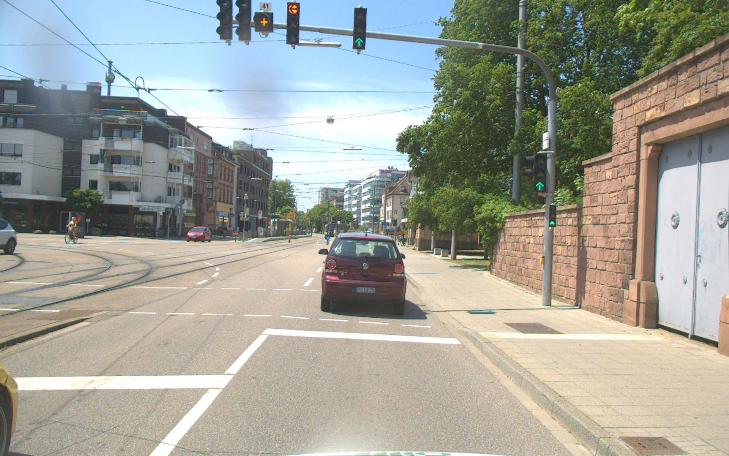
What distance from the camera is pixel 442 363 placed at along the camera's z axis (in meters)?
7.38

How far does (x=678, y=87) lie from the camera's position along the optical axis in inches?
359

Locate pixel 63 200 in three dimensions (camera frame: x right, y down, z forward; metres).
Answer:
(-32.74, -2.45, 65.40)

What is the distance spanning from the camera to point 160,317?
10419 mm

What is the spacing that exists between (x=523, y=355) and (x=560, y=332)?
226cm

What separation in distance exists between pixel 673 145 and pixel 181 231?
66093 mm

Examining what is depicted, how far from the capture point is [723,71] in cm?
798

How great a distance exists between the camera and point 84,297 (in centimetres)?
1319

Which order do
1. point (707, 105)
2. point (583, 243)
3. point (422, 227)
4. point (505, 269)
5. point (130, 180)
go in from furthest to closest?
point (130, 180), point (422, 227), point (505, 269), point (583, 243), point (707, 105)

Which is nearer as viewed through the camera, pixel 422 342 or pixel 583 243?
pixel 422 342

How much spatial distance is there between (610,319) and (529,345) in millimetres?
3554

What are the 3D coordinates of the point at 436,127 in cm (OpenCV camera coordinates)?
(265, -374, 2473)

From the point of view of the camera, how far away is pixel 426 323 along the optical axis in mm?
10790

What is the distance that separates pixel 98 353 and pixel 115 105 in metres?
71.0

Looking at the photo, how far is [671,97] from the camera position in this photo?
9.36 meters

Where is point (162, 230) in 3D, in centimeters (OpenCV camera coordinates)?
(-2406, 67, 7086)

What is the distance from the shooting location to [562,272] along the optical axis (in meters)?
14.4

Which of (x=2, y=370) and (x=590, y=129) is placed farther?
(x=590, y=129)

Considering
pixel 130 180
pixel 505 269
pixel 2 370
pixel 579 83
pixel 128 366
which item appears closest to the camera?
pixel 2 370

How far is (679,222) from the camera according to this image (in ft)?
31.2

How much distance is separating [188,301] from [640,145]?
9.08 metres

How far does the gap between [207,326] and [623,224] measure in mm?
7323

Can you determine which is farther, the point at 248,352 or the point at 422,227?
the point at 422,227
